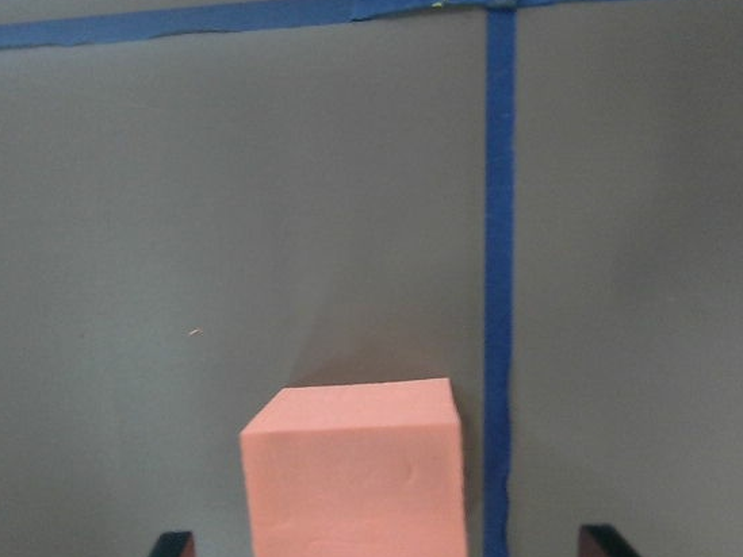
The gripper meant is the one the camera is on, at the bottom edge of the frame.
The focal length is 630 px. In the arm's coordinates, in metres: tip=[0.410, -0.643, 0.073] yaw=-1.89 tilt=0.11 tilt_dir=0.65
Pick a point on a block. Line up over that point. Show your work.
Block: at (352, 467)
Where the gripper would land: (383, 528)
Offset right in the image ≈ -0.008 m
Offset up in the image ≈ 0.016 m
Image right, in the arm's axes = (cos(yaw), sin(yaw)) = (cos(-1.89), sin(-1.89)) = (-0.314, -0.949)
Image up, in the arm's axes = (-sin(yaw), cos(yaw)) = (0.949, -0.314)
Move = offset right × image right + offset up × image up = -0.008 × (-0.314, -0.949) + 0.016 × (0.949, -0.314) = (0.018, 0.003) m
New position = tip + move = (0.410, -0.643) + (0.018, 0.003) = (0.428, -0.640) m
Length of the move = √(0.018² + 0.003²) = 0.018 m
Lined up before moving (within 0.02 m)? 0.018 < 0.02, so yes
